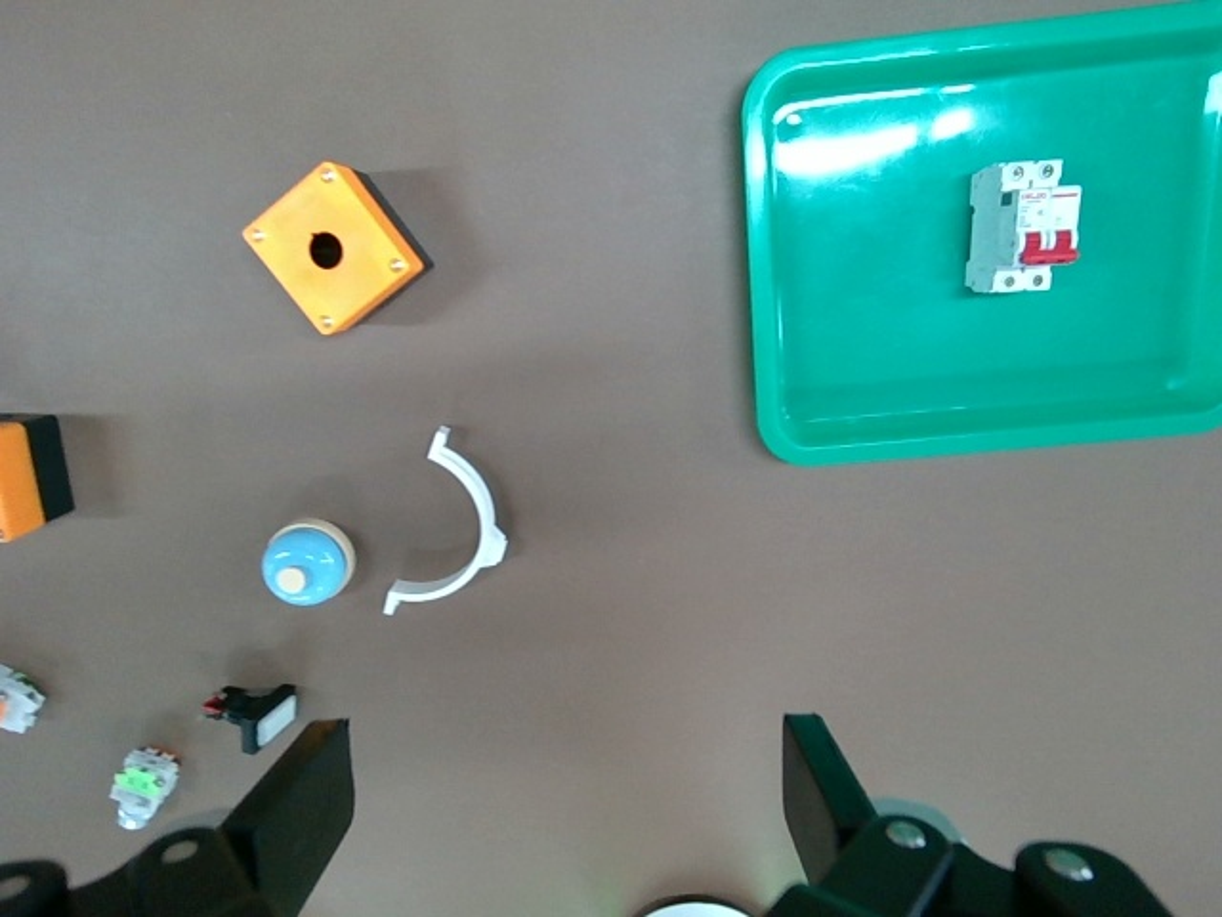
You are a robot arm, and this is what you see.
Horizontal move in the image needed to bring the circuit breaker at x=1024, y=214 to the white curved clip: left.
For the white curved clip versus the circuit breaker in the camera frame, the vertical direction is down.
